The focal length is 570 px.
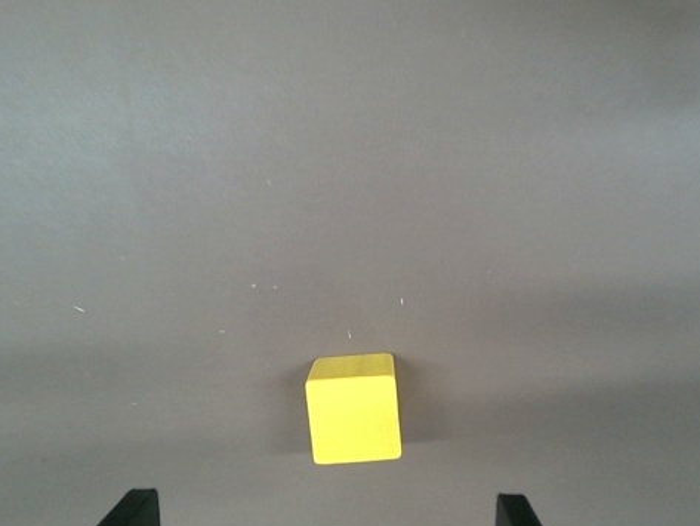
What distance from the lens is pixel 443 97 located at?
32.8 cm

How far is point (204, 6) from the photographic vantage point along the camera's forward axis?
32.9 cm

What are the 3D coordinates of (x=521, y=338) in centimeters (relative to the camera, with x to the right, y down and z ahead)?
(10.5, 4.6, 34.3)

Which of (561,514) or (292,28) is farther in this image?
(561,514)

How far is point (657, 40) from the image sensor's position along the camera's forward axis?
317 mm

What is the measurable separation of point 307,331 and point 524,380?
137 mm

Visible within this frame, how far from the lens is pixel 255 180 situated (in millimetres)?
340

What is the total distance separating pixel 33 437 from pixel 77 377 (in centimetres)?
5.3

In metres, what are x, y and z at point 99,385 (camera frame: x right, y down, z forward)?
(-0.157, 0.078, 0.361)

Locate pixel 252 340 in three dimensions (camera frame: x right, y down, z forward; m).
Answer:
(-0.060, 0.048, 0.352)

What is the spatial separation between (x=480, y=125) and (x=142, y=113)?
0.635 ft

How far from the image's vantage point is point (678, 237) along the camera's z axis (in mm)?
330

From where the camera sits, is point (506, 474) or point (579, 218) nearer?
point (579, 218)

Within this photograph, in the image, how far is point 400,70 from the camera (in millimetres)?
328

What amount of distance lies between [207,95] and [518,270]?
20.7cm

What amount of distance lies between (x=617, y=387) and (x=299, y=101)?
0.257 metres

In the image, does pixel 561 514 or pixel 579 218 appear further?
pixel 561 514

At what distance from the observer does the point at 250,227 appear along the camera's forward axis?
0.343 m

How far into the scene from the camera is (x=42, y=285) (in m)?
0.354

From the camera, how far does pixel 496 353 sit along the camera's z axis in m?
0.345

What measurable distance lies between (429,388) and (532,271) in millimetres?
94
